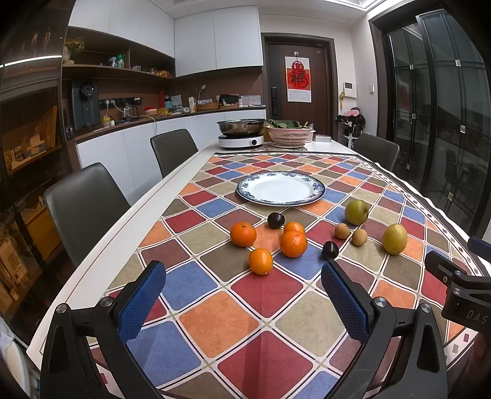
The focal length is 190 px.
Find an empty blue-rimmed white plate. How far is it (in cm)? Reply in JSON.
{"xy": [281, 202], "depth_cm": 40.4}
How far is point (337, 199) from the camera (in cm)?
40.4
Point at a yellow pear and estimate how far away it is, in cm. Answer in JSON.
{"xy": [394, 238], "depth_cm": 21.9}
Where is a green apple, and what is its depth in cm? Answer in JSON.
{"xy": [356, 212], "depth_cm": 29.5}
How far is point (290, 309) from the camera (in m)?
0.188
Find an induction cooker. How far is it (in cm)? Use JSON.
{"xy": [241, 133], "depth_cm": 90.1}
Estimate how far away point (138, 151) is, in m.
1.110
